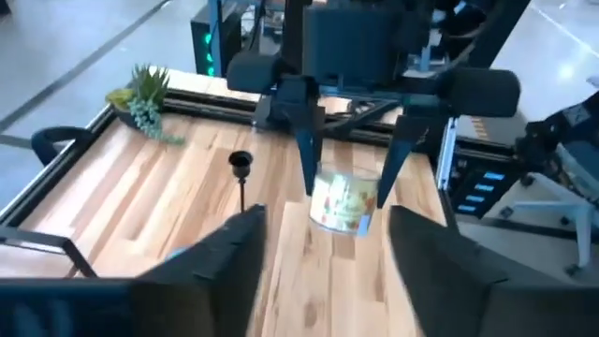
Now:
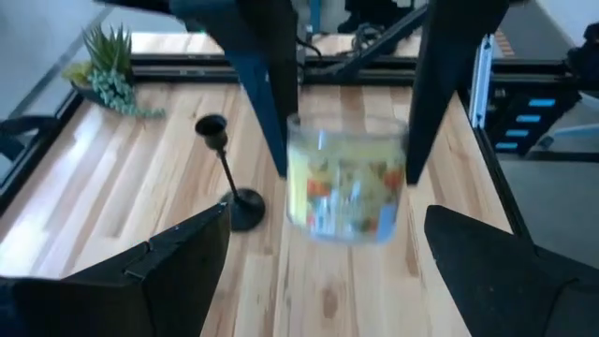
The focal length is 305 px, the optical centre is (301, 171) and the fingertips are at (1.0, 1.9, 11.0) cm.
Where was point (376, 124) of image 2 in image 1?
[365, 172]
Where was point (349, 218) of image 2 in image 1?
[345, 220]
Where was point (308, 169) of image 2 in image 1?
[326, 191]
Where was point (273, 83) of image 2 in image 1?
[314, 144]
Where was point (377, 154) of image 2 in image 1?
[363, 188]
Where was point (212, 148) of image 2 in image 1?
[237, 176]
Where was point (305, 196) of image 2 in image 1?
[323, 205]
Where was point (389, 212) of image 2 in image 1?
[366, 220]
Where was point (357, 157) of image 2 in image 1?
[353, 187]
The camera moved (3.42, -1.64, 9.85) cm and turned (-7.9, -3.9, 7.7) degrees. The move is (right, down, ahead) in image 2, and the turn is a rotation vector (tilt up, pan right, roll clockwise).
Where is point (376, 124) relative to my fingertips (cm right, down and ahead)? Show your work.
Match in image 1: (365, 172)
Lens distortion: small
Without the rotation = (365, 172) rotated by (7.9, 3.9, -7.7) degrees = (385, 119)
Parallax in x = 385 - 376 = 9 px, too small to triangulate
Depth ≈ 13.5 cm
Right of the camera = (x - centre x) * depth / focal length = (376 - 301) * 13.5 / 305 = 3.3 cm
Down from the camera = (y - centre y) * depth / focal length = (124 - 171) * 13.5 / 305 = -2.1 cm
Offset = (right, down, depth) - fingertips = (3.3, -2.1, 13.5) - (1.0, 1.9, 11.0) = (2.3, -4.0, 2.5) cm
Between the fingers? no
